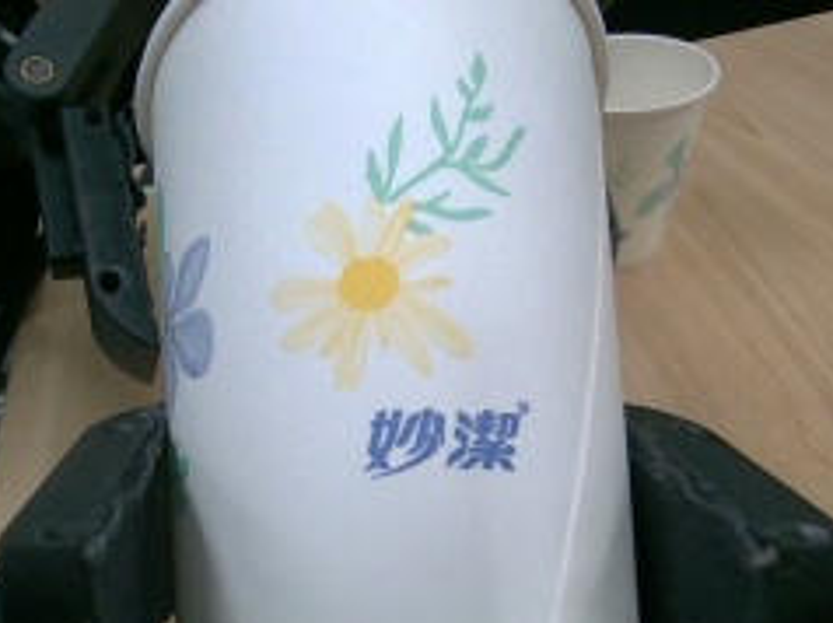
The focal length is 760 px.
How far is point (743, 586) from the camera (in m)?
0.067
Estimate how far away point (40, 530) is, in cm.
6.6
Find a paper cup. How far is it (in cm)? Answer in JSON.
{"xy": [404, 537], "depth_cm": 7.2}
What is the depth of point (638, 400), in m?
0.290
